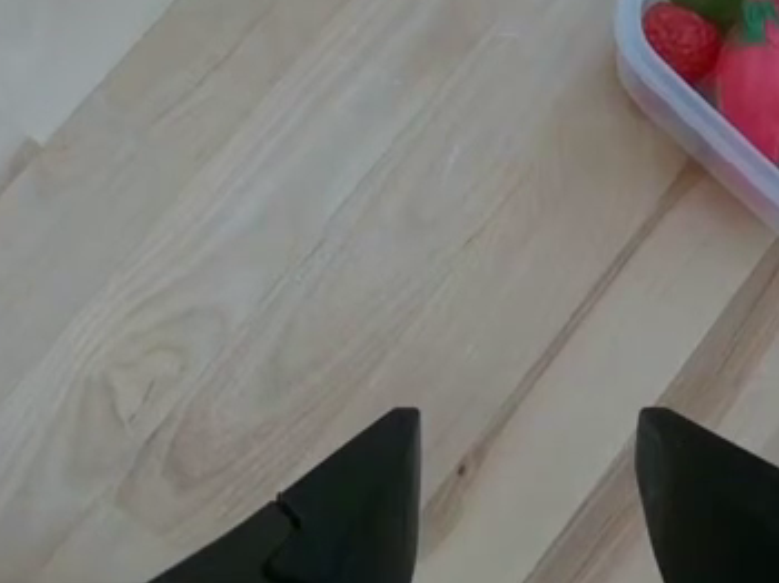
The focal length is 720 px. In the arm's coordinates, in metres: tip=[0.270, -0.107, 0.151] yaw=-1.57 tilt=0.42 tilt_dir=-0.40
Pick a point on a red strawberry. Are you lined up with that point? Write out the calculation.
Red strawberry: pixel (682, 43)
Spot straight below the gripper: (423, 388)
Error right in the picture ≈ 0.088 m
Error up in the picture ≈ 0.123 m
Picture right, in the arm's axes = (cos(yaw), sin(yaw)) = (cos(-1.57), sin(-1.57)) = (0.001, -1.000)
Picture up, in the arm's axes = (-sin(yaw), cos(yaw)) = (1.000, 0.001)
Move = error right × picture right + error up × picture up = 0.088 × (0.001, -1.000) + 0.123 × (1.000, 0.001) = (0.123, -0.088) m
Goal = tip + move = (0.270, -0.107) + (0.123, -0.088) = (0.393, -0.195) m
Distance to move = √(0.123² + (-0.088)²) = 0.151 m
Lined up (within 0.02 m)? 0.151 ≥ 0.02, so no
